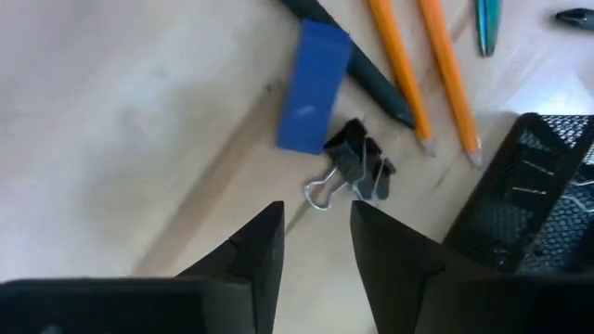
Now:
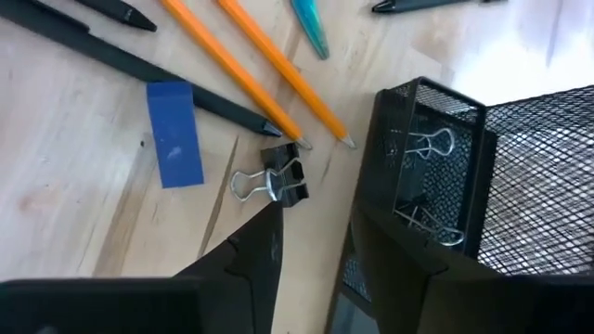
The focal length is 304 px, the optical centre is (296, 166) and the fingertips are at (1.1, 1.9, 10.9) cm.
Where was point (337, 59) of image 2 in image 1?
[496, 61]
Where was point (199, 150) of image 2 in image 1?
[328, 118]
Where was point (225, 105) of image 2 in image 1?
[372, 73]
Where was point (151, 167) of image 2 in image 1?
[268, 118]
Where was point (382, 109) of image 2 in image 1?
[523, 135]
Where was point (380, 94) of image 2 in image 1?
[525, 116]
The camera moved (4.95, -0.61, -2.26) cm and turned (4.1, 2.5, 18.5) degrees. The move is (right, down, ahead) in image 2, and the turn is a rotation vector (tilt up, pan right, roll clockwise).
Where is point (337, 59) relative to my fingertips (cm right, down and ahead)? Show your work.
In image 1: (496, 61)
Lens distortion: small
Without the rotation = (496, 61) rotated by (-4.1, -2.5, -18.5) degrees = (435, 34)
Shift in x = 435 − 337 = 98 px
Pixels from centre = 435 − 296 = 139 px
Depth = (focal length × move right − pixels from centre × move ahead) / shift = (304 × 4.95 − 139 × (-2.26)) / 98 = (1504.8 − (-314.14)) / 98 = 1818.94 / 98 = 18.6 cm
Right of the camera = (x − centre x) × depth / focal length = (337 − 296) × 18.6 / 304 = 2.5 cm
Down from the camera = (y − centre y) × depth / focal length = (59 − 166) × 18.6 / 304 = -6.5 cm
From the fingertips = (right, down, depth) − fingertips = (2.5, -6.5, 18.6) − (1.1, 1.9, 10.9) = (1.4, -8.4, 7.7) cm
Between the fingers? no
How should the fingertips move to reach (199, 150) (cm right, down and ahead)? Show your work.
In image 1: (328, 118)
Lens distortion: small
Without the rotation = (328, 118) rotated by (-4.1, -2.5, -18.5) degrees = (301, 134)
Shift in x = 301 − 199 = 102 px
Pixels from centre = 301 − 296 = 5 px
Depth = (focal length × move right − pixels from centre × move ahead) / shift = (304 × 4.95 − 5 × (-2.26)) / 102 = (1504.8 − (-11.3)) / 102 = 1516.1 / 102 = 14.9 cm
Right of the camera = (x − centre x) × depth / focal length = (199 − 296) × 14.9 / 304 = -4.8 cm
Down from the camera = (y − centre y) × depth / focal length = (150 − 166) × 14.9 / 304 = -0.8 cm
From the fingertips = (right, down, depth) − fingertips = (-4.8, -0.8, 14.9) − (1.1, 1.9, 10.9) = (-5.9, -2.7, 4.0) cm
Between the fingers? no
